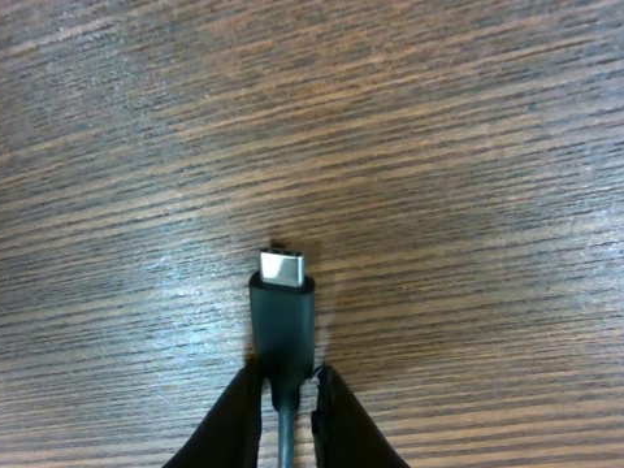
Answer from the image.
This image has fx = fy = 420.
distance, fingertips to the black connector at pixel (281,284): 2.9cm.
